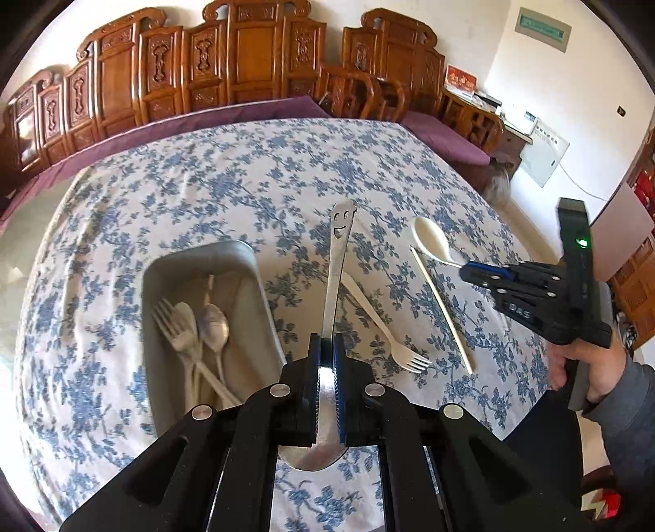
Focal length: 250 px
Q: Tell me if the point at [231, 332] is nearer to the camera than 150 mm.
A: nope
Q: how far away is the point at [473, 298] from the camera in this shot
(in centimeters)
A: 32.3
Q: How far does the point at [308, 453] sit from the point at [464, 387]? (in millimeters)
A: 218
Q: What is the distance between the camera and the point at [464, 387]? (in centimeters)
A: 24.5
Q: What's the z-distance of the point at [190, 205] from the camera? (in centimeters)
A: 34.3
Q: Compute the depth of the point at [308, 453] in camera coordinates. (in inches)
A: 4.6
